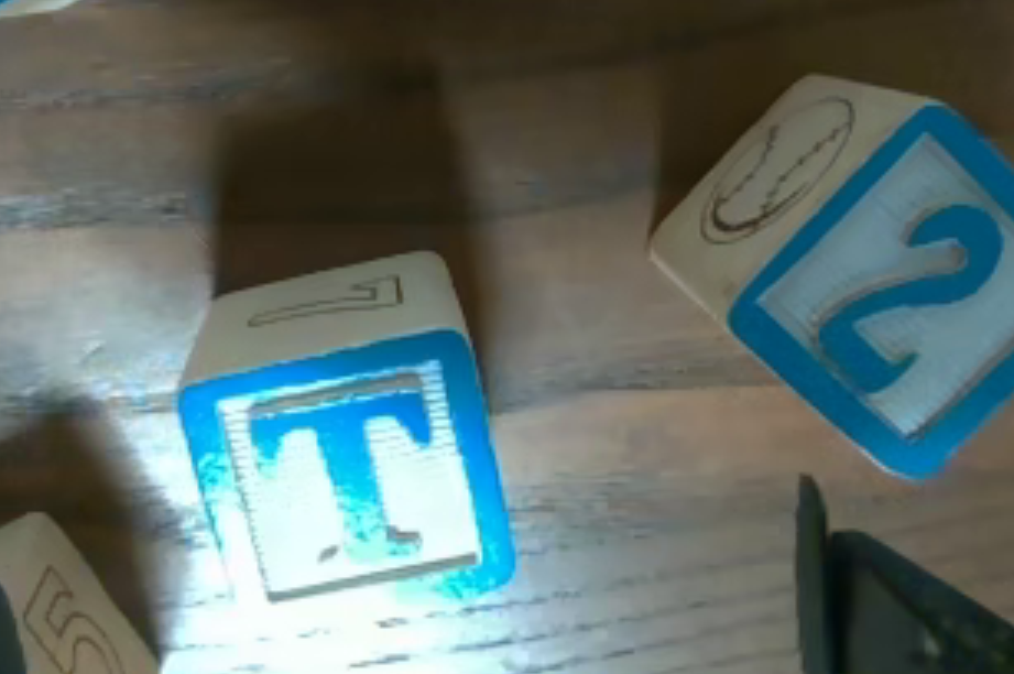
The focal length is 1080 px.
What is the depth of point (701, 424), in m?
0.14
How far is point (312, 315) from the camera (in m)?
0.12
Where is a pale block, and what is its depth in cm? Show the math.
Pixel: (863, 242)
Edges: (778, 375), (992, 149)
Size in pixels = sqrt((992 - 778)^2 + (375 - 149)^2) = 311 px
Physical size: about 3.0 cm
Distance = focal length * physical size / size in pixels = 1080 * 3.0 / 311 = 10.4 cm
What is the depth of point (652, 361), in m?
0.14
